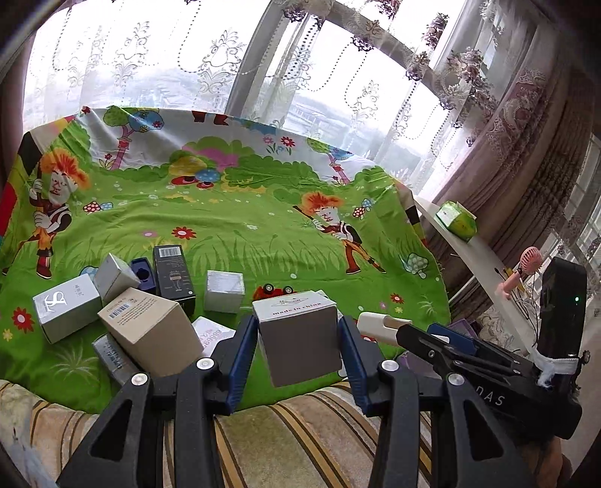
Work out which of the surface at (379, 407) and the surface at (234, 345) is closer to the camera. the surface at (379, 407)
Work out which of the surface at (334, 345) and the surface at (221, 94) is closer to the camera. the surface at (334, 345)
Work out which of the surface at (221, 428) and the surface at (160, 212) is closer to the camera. the surface at (221, 428)
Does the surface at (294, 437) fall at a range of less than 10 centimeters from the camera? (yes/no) no
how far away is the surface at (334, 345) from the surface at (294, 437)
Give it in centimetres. approx. 10.5 centimeters
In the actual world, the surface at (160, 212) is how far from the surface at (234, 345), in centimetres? approx. 36.1 centimeters
